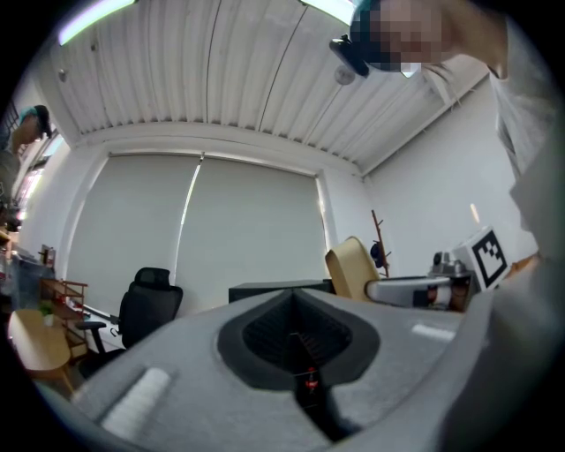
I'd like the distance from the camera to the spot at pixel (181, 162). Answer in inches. 52 in
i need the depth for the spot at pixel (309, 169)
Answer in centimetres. 189 cm
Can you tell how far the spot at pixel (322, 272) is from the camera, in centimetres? 150 cm
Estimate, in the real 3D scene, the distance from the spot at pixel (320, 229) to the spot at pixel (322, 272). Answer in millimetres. 547 mm
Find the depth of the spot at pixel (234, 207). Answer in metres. 1.39 m
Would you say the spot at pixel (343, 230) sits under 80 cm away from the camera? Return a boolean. False
